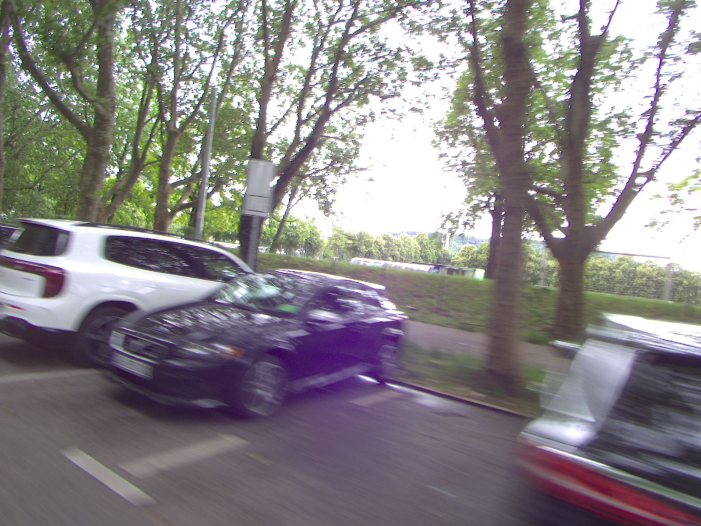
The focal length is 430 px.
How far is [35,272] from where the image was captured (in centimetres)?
490

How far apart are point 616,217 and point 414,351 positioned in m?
7.38

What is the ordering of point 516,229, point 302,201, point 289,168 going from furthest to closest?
point 302,201
point 289,168
point 516,229

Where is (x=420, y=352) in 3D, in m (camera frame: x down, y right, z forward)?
(1.66, 1.35, 8.22)

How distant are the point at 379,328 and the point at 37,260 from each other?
161 inches

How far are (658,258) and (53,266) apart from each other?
68.2ft

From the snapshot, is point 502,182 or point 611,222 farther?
point 611,222

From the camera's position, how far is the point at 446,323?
13431mm

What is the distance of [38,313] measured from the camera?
15.8ft

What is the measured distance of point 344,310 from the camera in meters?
5.87

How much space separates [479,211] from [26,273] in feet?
87.8

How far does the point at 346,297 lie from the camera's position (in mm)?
7405

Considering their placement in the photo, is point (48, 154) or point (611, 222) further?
point (48, 154)

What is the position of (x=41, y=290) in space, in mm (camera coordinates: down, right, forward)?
(284, -3279, 4838)

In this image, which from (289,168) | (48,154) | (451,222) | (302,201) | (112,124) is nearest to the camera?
(112,124)

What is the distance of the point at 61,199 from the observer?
4334 centimetres

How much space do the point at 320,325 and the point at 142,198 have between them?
4348cm

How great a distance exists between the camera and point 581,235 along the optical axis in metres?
12.0

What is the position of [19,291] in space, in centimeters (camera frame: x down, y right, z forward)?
(30, -358, 494)

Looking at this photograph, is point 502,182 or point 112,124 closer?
point 502,182

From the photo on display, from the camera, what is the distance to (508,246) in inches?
251

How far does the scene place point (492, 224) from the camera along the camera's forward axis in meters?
28.1

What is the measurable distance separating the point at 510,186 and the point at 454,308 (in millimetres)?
10666
